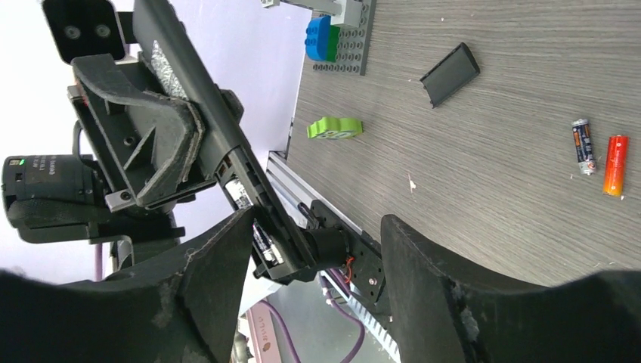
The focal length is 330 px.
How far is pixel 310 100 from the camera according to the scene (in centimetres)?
58.6

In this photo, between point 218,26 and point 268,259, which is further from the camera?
point 218,26

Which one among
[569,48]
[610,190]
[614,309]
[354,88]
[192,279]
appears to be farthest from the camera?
[354,88]

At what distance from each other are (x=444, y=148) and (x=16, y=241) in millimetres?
690

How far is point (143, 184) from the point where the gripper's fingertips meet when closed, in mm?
111

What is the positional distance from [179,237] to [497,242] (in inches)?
12.16

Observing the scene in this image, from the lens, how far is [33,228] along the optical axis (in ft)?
0.82

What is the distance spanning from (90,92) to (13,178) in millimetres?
102

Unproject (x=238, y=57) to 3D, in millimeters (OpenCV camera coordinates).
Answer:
(-155, -231, 602)

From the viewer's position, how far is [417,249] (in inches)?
3.87

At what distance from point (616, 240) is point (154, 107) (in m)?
0.32

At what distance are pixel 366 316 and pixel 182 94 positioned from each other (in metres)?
0.42

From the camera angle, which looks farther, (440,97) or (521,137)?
(440,97)

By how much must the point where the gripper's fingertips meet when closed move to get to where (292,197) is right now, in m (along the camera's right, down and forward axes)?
(-0.055, 0.013, 0.499)

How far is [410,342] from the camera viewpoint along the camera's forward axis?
0.330ft

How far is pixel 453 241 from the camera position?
1.167 feet

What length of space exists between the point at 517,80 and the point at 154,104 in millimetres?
296

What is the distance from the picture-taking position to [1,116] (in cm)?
46.6

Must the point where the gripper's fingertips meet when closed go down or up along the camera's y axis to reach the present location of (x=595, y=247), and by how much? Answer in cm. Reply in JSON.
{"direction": "down", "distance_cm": 3.4}

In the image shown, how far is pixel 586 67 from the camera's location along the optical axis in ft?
0.82

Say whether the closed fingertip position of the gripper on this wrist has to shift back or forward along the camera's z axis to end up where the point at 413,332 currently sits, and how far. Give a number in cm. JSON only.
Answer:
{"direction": "back", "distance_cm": 5.3}

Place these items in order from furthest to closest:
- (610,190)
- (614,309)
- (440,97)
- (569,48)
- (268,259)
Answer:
(440,97), (569,48), (610,190), (268,259), (614,309)

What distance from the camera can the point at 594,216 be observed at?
25.0 cm

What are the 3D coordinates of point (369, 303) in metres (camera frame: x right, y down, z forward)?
(0.067, 0.173, 0.466)

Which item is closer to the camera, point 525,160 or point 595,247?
point 595,247

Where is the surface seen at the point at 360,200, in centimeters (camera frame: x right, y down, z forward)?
(5.6, 2.6, 48.0)

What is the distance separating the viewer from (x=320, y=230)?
1.618 ft
